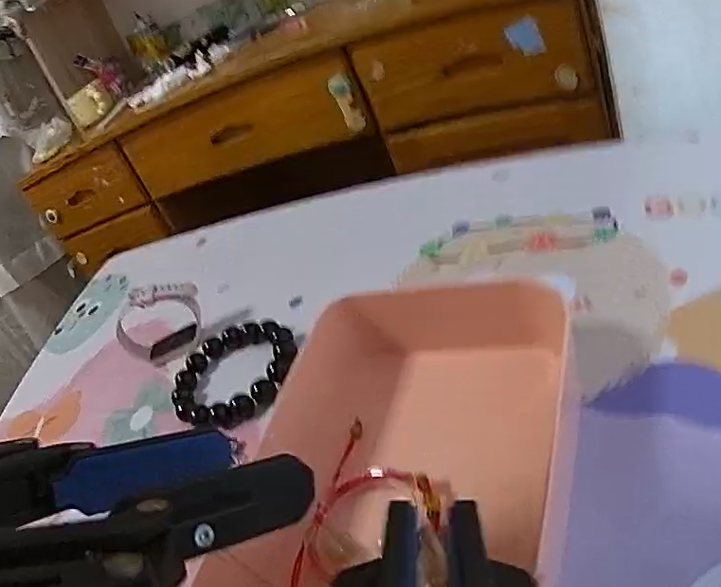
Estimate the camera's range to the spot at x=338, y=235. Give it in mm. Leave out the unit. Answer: 454
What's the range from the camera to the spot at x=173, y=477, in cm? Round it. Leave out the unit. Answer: 17
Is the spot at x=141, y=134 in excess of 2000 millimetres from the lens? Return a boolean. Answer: False
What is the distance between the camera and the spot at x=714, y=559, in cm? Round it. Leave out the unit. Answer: 17
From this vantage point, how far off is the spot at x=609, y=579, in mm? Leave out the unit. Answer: 181
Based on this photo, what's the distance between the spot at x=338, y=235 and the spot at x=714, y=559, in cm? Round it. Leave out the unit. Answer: 35
